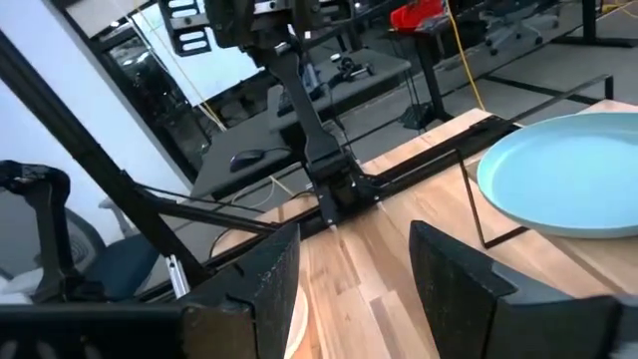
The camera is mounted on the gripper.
Estimate the distance between the camera and pixel x=139, y=49. Answer in inches. Digits only. Answer: 121.2
Distance of pixel x=446, y=220 relative to pixel x=139, y=49 in inches? Digits only. Answer: 137.2
Give me the range from the camera to pixel x=446, y=220. Answer in inches. Digits only. Answer: 22.1
What depth does the camera see pixel x=130, y=264 at in inches? Digits only. Answer: 65.0
At what distance from the camera does pixel x=148, y=212 appear in inches? Digits only. Answer: 23.7
How far does the camera sit from pixel x=50, y=114 in inches? Digits only. Answer: 19.6
How far from the camera would you say pixel x=421, y=36 is in inches? Digits only. Answer: 91.6
